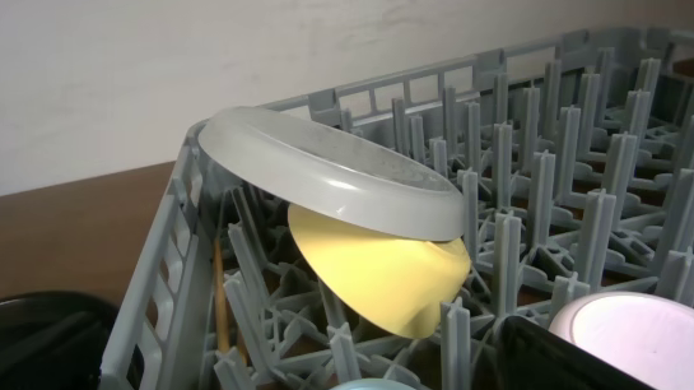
- Sideways move to line up with the yellow bowl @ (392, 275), please.
- 4.9 cm right
- Given the gripper's current pointing direction, how far ahead of the fingertips is the yellow bowl?
- 10.3 cm
